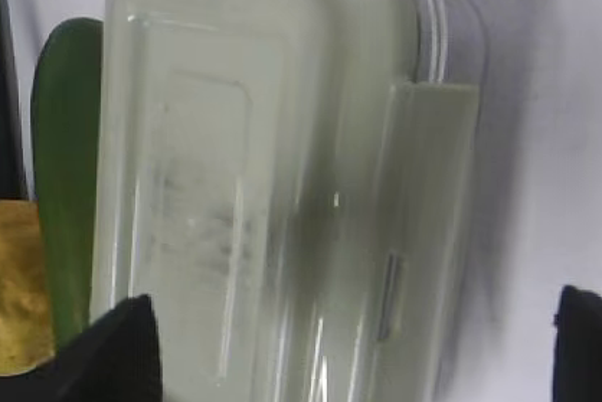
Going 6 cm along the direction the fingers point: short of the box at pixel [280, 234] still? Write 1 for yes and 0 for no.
0

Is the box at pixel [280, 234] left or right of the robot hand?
left

